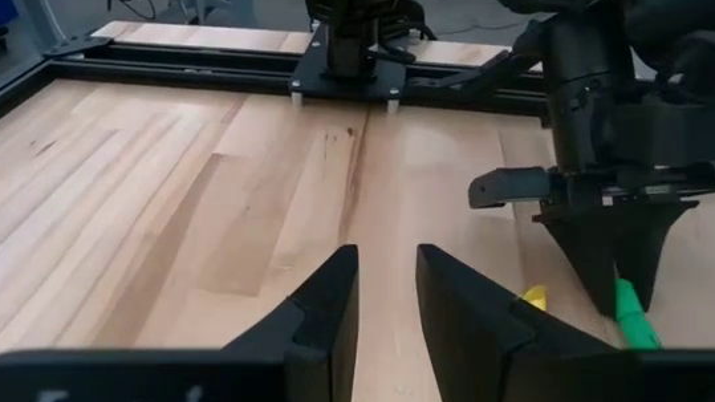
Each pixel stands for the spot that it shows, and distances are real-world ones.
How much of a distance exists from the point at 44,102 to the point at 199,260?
323 millimetres

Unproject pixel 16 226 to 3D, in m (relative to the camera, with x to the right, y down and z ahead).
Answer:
(-0.272, 0.020, 0.335)

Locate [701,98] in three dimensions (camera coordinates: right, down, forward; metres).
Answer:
(0.186, -0.055, 0.232)

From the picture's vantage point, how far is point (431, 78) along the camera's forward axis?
48.0cm

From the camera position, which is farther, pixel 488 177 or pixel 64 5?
pixel 64 5

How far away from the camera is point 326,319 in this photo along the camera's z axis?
6.7 centimetres

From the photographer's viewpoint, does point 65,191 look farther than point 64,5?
No

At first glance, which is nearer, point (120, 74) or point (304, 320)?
point (304, 320)

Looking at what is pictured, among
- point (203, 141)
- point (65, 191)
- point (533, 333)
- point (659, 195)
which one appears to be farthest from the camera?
point (203, 141)

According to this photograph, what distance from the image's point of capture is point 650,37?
9.74 inches

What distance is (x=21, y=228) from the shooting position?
0.33 meters

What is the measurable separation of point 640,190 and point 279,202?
25.7cm

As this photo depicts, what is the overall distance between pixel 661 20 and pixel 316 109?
1.040 feet

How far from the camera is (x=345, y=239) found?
0.33m

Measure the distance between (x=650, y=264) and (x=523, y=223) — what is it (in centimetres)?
9.4

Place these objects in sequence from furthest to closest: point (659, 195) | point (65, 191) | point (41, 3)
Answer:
point (41, 3) → point (65, 191) → point (659, 195)

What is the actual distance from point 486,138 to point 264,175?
22.4 cm

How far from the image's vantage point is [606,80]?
0.27 metres

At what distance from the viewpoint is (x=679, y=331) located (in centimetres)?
28.3

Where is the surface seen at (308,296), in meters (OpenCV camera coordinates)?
(-0.009, 0.017, 0.076)

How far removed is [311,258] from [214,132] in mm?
197

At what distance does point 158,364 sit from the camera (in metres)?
0.04

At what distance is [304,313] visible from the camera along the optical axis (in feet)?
0.23
